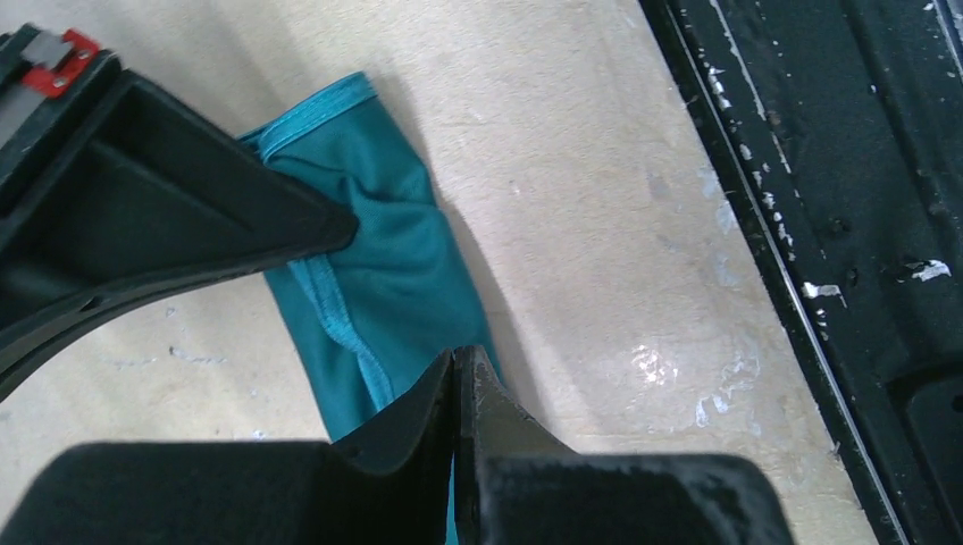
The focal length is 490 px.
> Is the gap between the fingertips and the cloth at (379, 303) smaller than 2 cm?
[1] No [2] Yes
1
